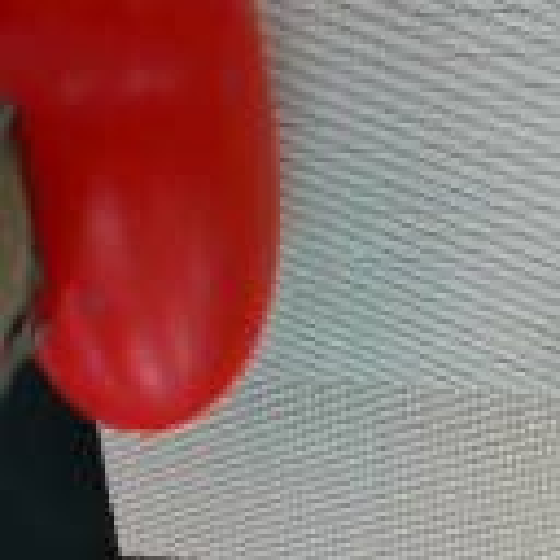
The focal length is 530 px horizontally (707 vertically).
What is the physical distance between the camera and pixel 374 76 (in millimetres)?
103

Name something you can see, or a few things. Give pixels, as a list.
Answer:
- woven mat (417, 264)
- tomato (155, 207)

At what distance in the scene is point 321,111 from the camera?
0.342 feet

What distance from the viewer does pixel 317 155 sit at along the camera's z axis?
4.18 inches

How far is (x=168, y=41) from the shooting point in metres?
0.062

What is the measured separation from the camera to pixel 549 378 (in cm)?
14.3
